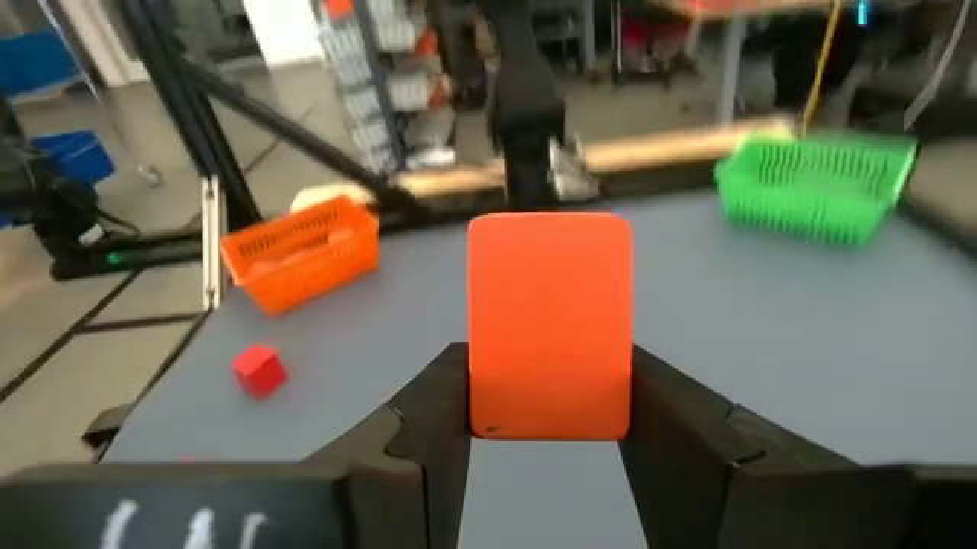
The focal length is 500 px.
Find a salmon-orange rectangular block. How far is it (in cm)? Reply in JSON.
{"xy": [551, 279], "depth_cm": 9.0}
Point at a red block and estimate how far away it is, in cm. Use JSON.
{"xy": [260, 371], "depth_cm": 39.6}
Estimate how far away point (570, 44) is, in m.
3.45
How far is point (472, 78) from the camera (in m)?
3.38
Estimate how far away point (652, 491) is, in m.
0.08
